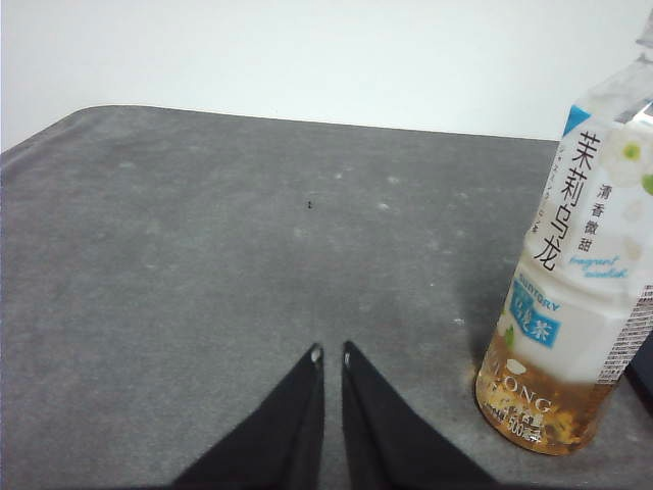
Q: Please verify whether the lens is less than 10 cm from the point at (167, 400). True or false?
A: False
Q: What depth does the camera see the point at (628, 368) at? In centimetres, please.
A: 29.6 cm
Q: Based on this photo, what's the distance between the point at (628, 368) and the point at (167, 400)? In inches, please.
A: 11.1 in
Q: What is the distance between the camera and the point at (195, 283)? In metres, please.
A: 0.351 m
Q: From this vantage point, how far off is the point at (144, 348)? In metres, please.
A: 0.291 m
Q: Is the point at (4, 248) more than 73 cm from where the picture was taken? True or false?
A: False
